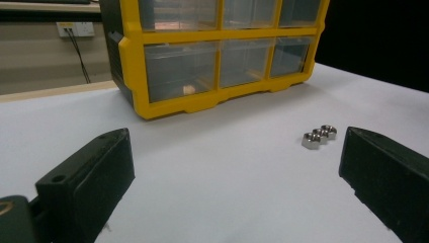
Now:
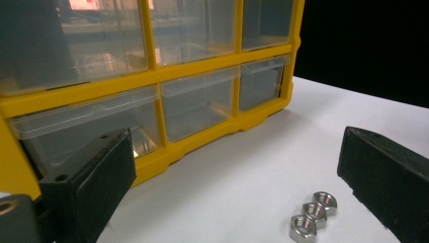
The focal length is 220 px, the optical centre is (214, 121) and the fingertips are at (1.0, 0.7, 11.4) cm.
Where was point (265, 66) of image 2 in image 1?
[294, 42]
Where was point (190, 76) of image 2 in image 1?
[241, 39]
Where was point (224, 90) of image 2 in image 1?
[261, 56]
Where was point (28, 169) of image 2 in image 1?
[145, 76]
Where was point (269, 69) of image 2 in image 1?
[297, 45]
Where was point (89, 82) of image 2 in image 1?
[181, 31]
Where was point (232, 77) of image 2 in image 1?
[269, 45]
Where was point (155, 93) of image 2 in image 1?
[218, 46]
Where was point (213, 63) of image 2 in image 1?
[257, 33]
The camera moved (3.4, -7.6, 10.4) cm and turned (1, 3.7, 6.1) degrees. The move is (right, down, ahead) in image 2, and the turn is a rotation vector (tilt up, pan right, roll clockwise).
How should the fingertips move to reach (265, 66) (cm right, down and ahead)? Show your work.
In image 1: (294, 42)
Lens distortion: small
With the camera's turn undone = (294, 42) rotated by (-1, -3.7, -6.1) degrees = (270, 41)
Shift in y = 41 - 66 = -25 px
Pixels from centre = 41 - 121 = -80 px
Depth = (focal length × move down - pixels from centre × move ahead) / shift = (220 × (-7.6) - (-80) × 10.4) / (-25) = (-1672 - (-832)) / (-25) = -840 / (-25) = 33.6 cm
Right of the camera = (x - centre x) × depth / focal length = (265 - 214) × 33.6 / 220 = 7.8 cm
Down from the camera = (y - centre y) × depth / focal length = (66 - 121) × 33.6 / 220 = -8.4 cm
From the fingertips = (right, down, depth) - fingertips = (7.8, -8.4, 33.6) - (1.0, 0.7, 11.4) = (6.8, -9.1, 22.2) cm
Would the fingertips close on that exact spot? no
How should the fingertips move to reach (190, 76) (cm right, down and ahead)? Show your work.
In image 1: (241, 39)
Lens distortion: small
With the camera's turn undone = (241, 39) rotated by (-1, -3.7, -6.1) degrees = (218, 42)
Shift in y = 42 - 76 = -34 px
Pixels from centre = 42 - 121 = -79 px
Depth = (focal length × move down - pixels from centre × move ahead) / shift = (220 × (-7.6) - (-79) × 10.4) / (-34) = (-1672 - (-821.6)) / (-34) = -850.4 / (-34) = 25.0 cm
Right of the camera = (x - centre x) × depth / focal length = (190 - 214) × 25.0 / 220 = -2.7 cm
Down from the camera = (y - centre y) × depth / focal length = (76 - 121) × 25.0 / 220 = -5.1 cm
From the fingertips = (right, down, depth) - fingertips = (-2.7, -5.1, 25.0) - (1.0, 0.7, 11.4) = (-3.7, -5.8, 13.6) cm
Would the fingertips close on that exact spot? no
